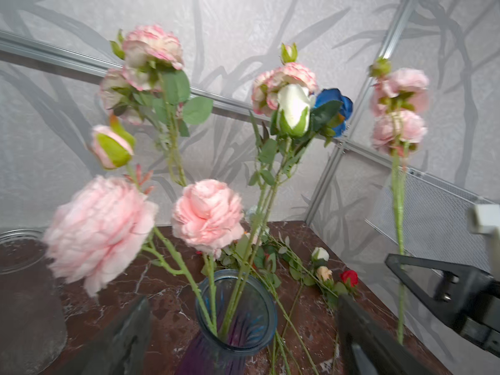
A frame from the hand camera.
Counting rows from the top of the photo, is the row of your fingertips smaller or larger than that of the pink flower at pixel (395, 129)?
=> larger
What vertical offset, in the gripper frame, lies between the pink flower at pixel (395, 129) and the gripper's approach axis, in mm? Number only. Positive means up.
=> +17
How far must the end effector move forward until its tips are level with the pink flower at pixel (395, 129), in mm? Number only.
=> 262
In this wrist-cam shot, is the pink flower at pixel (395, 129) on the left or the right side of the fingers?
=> right
